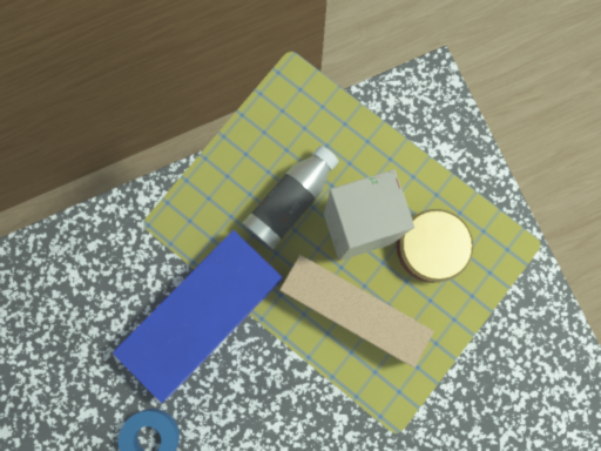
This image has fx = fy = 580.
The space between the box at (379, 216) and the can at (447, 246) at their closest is 0.7 cm.
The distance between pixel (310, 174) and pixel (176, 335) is 23.6 cm.
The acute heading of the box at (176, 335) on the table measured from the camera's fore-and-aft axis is 45°.
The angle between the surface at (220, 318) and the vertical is 90°.
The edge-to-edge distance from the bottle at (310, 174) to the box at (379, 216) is 1.7 cm.
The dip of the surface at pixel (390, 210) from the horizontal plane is 0°.
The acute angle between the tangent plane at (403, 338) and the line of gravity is 90°.
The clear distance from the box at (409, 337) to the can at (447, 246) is 4.7 cm.
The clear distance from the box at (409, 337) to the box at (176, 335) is 0.5 cm.
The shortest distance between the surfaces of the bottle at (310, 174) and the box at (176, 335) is 1.3 cm.
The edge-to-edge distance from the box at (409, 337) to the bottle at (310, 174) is 3.0 cm.
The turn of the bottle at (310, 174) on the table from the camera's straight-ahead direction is 41°.
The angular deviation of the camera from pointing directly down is 8°.
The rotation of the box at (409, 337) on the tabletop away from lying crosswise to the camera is 30°.
